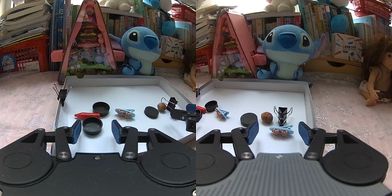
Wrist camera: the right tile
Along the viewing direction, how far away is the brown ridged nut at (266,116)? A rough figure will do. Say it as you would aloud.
two hundred millimetres
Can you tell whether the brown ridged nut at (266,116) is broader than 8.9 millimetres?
yes
